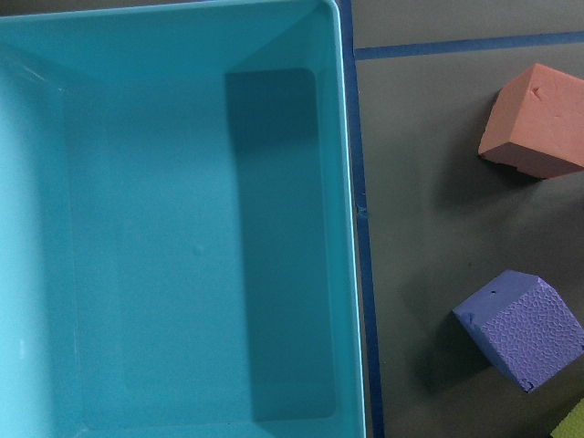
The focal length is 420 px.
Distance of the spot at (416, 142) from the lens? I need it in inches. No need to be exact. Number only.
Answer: 14
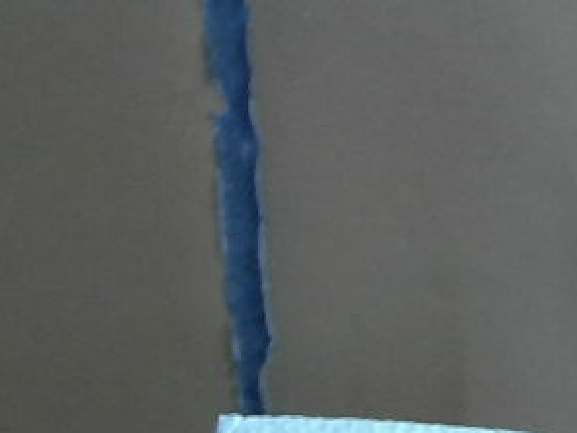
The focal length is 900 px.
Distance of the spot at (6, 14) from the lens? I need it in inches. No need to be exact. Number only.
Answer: 8
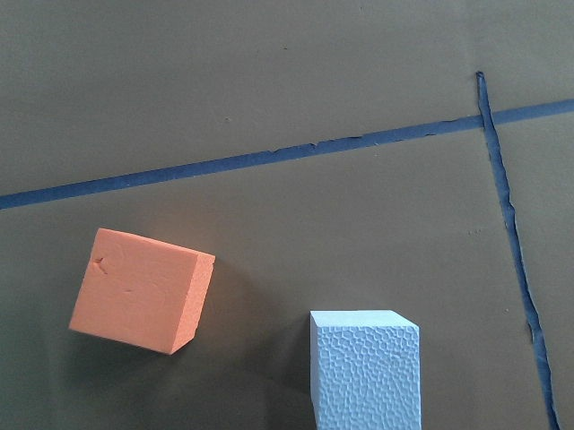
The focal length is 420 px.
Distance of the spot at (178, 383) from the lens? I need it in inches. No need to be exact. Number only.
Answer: 12
